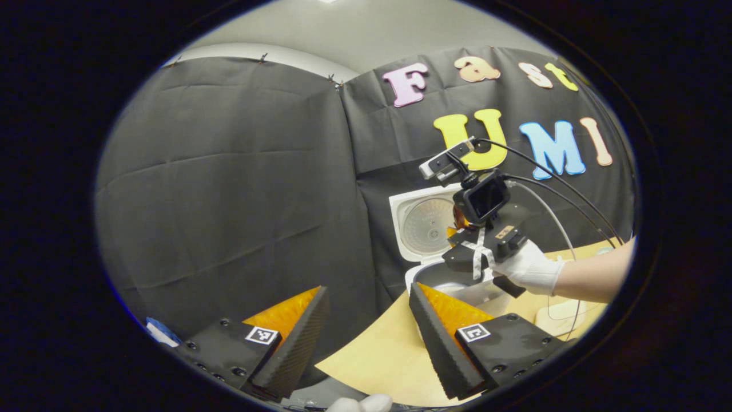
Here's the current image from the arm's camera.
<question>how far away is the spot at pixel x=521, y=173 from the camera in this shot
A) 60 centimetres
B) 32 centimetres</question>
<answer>A)</answer>
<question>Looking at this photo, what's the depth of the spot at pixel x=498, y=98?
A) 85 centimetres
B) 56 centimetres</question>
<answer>B)</answer>
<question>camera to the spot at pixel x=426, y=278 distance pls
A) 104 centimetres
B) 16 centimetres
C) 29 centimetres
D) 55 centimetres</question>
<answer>D)</answer>
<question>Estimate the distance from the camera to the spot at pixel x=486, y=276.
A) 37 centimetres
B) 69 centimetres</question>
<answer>A)</answer>
